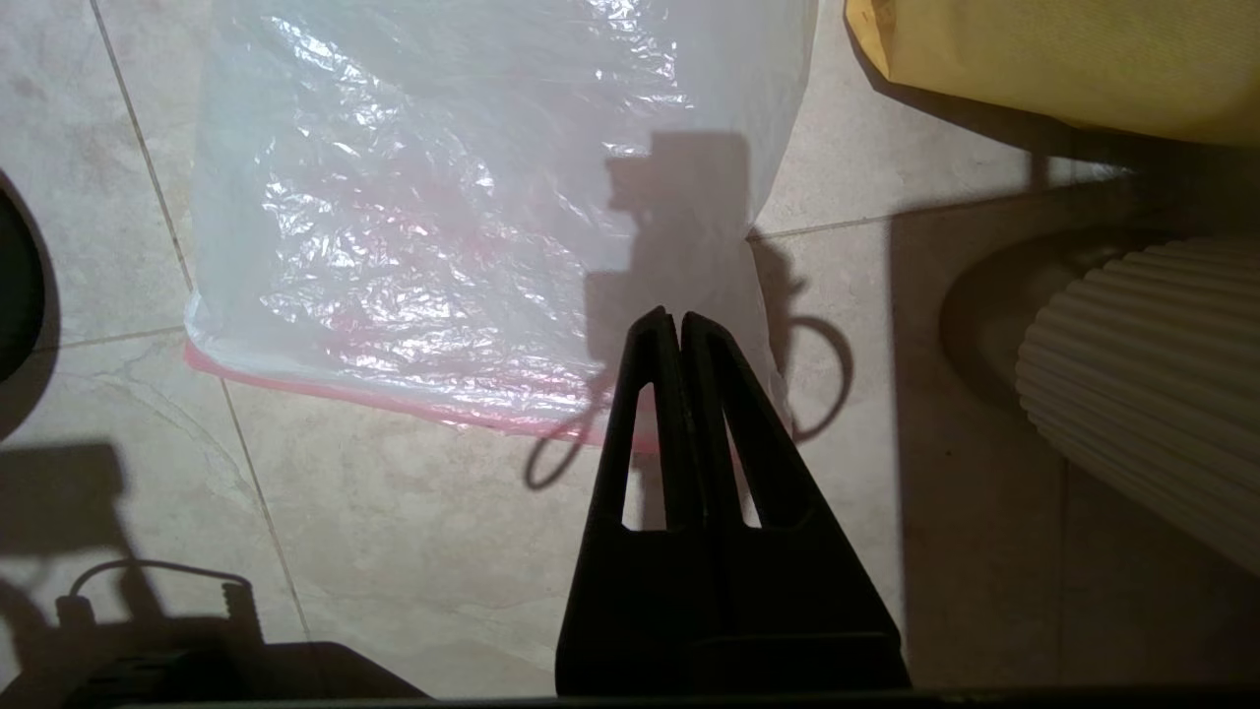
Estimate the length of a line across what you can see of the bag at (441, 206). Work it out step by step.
Physical size ~ 33.7 cm
Opposite edges: (193, 194), (751, 223)
Size in pixels = sqrt((751 - 193)**2 + (223 - 194)**2) = 559 px
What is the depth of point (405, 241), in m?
0.375
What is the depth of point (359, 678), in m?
0.522
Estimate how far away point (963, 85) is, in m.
0.364
